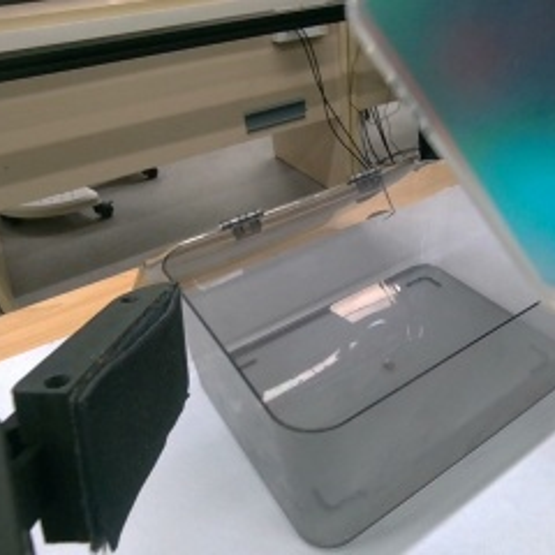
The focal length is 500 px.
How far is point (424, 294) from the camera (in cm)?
41.5
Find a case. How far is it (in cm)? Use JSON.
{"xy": [378, 343], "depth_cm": 37.1}
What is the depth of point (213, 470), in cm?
29.3
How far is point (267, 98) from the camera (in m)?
1.491
